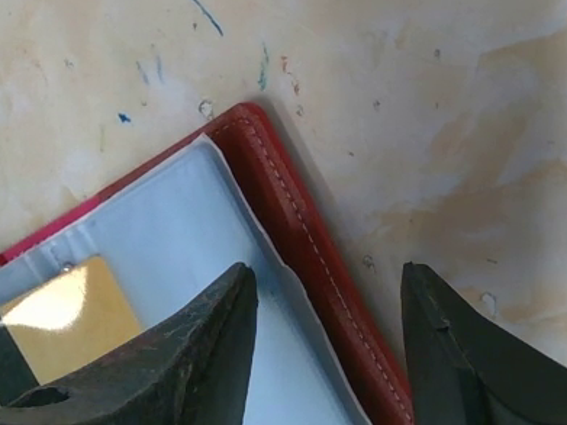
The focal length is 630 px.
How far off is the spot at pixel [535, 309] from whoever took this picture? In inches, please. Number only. 5.5
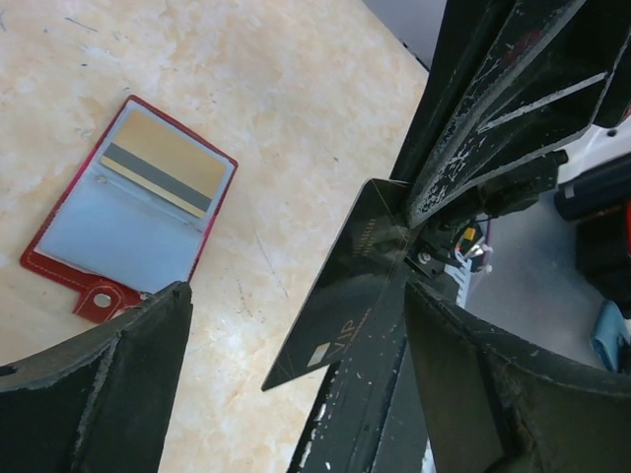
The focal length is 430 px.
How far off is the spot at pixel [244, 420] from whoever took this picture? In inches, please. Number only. 12.1
